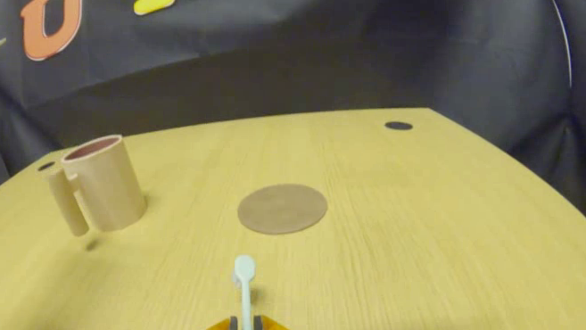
Camera-to-spot at (52, 304) range? Reply in plain English. Answer: I'd say 16 centimeters.
Could you check if the spot at (340, 42) is closer to the camera than 100 centimeters? (yes/no) Answer: yes
Between the coaster at (282, 207) and the spot at (225, 174), which is nearer the lens? Reply in plain English. Answer: Pretty sure it's the coaster at (282, 207).
which of the spot at (348, 270) and the cup at (103, 181) does the camera see from farther away
Reply in plain English. Answer: Looks like the cup at (103, 181).
What distance is the spot at (240, 230) from the camera at? Reply in plain English. Answer: 27 centimeters from the camera.
How much is the distance from the coaster at (282, 207) to the cup at (103, 181)? Reply in plain English. Answer: approx 20 centimeters
Compute the norm of the vector from the spot at (340, 42) to the spot at (352, 54). Reply in plain English. Answer: ~4 centimeters
Where along the depth axis is the spot at (318, 45), counting from the camera? Reply in plain English. Answer: I'd say 59 centimeters.
